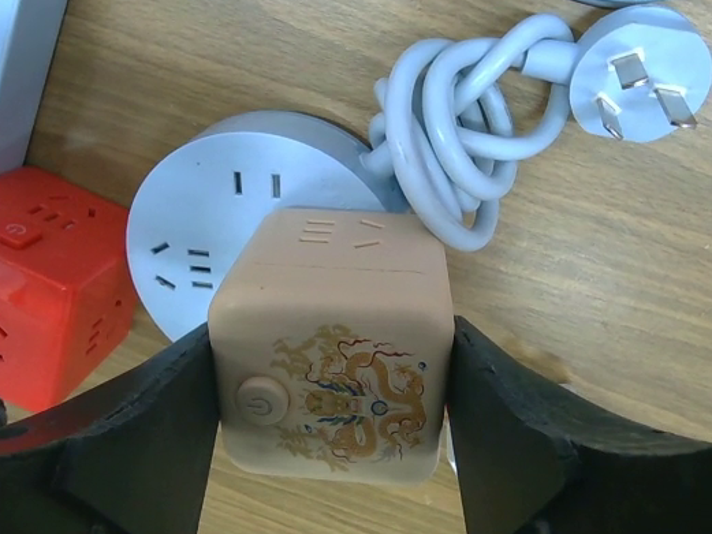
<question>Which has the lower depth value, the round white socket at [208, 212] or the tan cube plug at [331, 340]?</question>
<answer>tan cube plug</answer>
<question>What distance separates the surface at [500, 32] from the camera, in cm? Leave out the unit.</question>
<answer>17.3</answer>
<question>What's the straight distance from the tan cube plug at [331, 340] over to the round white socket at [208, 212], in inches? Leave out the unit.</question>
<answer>3.2</answer>
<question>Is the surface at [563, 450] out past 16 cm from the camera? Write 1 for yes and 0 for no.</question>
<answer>0</answer>
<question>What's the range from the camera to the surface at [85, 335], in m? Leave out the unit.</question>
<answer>0.188</answer>
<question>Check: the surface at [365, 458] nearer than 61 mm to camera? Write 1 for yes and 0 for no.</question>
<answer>0</answer>
